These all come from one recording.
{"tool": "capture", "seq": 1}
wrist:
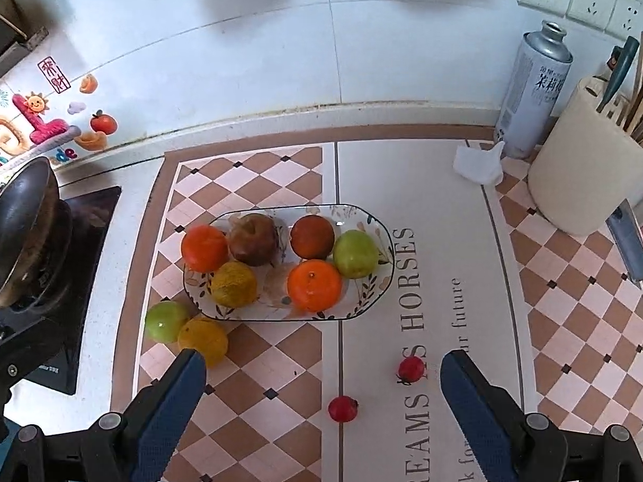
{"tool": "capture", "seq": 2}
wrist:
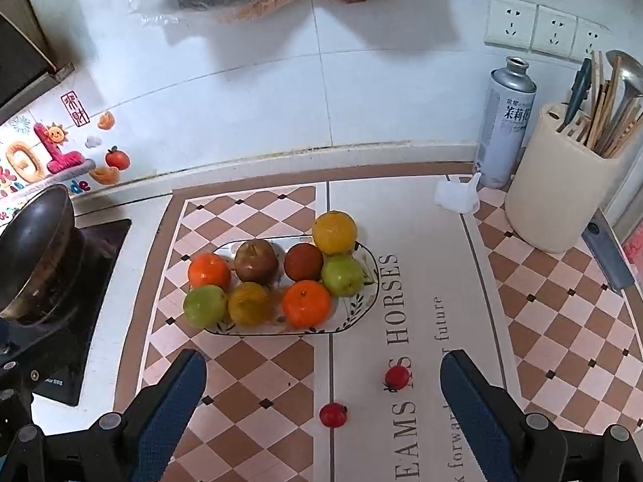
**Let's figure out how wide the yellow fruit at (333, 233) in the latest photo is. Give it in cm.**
6.2 centimetres

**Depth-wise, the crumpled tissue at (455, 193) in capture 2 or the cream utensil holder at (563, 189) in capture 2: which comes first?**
the cream utensil holder

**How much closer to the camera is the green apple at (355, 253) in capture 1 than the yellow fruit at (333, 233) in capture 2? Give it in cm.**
5.9 centimetres

